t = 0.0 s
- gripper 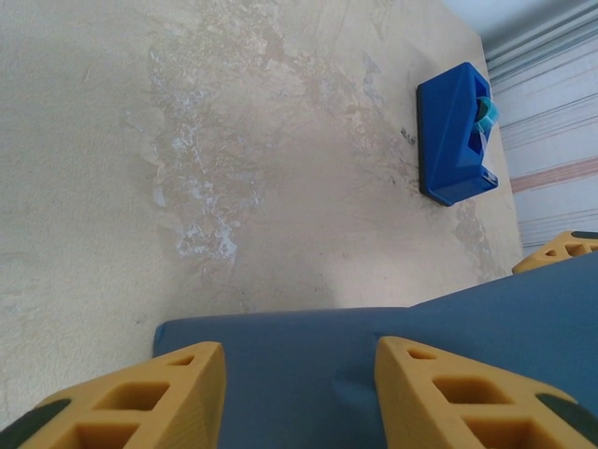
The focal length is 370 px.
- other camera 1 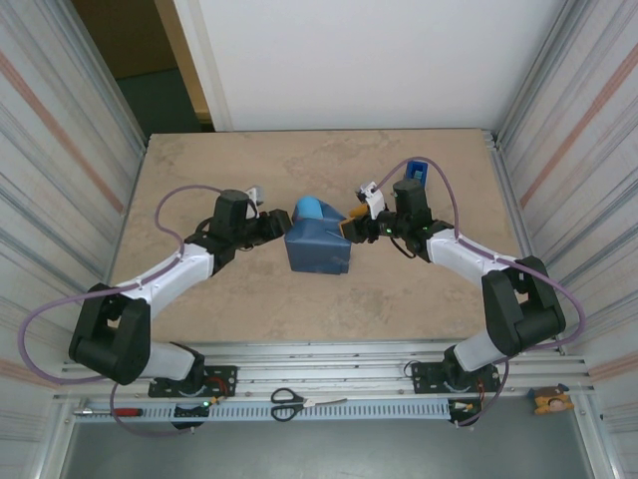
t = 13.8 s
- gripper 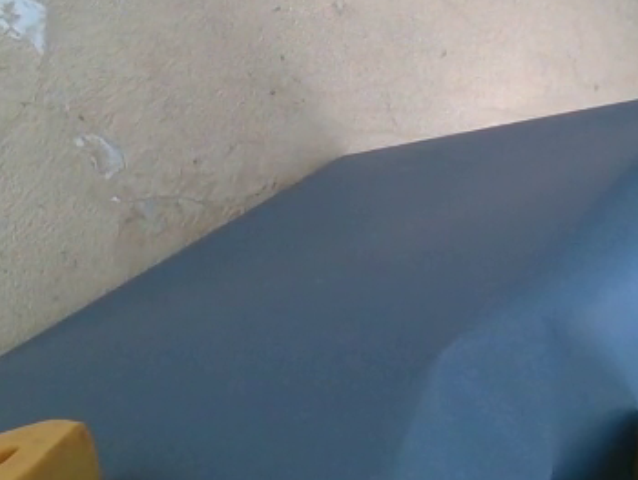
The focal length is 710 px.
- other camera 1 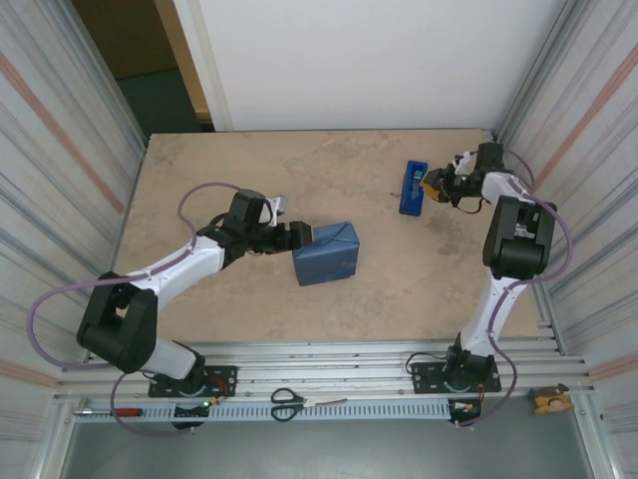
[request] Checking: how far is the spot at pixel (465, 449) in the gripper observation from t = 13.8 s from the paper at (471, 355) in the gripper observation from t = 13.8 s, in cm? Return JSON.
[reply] {"estimate_cm": 1.2}
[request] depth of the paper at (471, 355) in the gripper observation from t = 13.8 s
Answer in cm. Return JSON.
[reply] {"estimate_cm": 8.6}
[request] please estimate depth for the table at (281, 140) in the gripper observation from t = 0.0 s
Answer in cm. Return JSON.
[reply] {"estimate_cm": 29.2}
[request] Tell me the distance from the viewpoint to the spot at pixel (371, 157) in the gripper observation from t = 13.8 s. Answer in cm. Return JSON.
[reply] {"estimate_cm": 22.8}
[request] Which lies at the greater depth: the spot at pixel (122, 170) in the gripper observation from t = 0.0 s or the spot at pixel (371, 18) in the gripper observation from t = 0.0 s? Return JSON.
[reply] {"estimate": "spot at pixel (371, 18) in the gripper observation from t = 0.0 s"}
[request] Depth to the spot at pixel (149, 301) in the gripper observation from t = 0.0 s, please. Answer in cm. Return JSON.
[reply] {"estimate_cm": 20.2}
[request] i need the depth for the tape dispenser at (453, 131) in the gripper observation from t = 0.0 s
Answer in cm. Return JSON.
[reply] {"estimate_cm": 40.8}
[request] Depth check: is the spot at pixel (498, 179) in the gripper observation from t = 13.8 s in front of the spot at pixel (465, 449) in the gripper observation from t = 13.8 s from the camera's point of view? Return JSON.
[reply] {"estimate": false}
